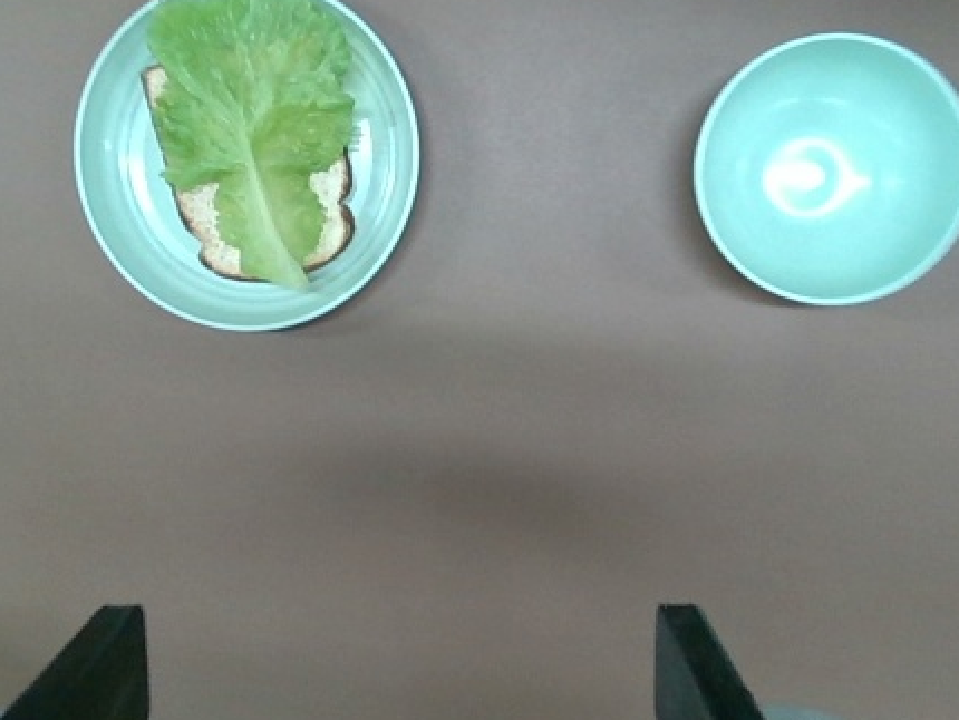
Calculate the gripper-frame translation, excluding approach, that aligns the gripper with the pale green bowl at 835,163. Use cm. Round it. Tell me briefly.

Adjust 21 cm right and 11 cm up.

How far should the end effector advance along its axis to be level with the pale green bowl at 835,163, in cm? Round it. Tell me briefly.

Approximately 31 cm.

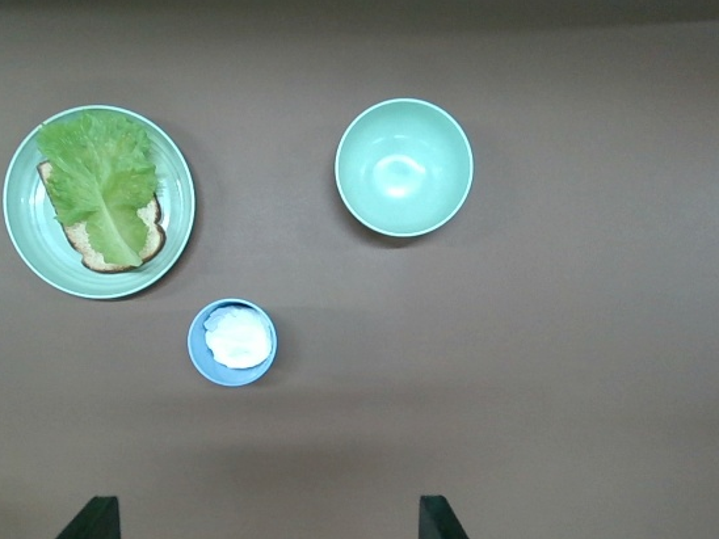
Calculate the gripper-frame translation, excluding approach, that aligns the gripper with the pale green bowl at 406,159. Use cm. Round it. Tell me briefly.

Adjust 12 cm right and 19 cm up.

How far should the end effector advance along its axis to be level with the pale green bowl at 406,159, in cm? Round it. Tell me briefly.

Approximately 39 cm.

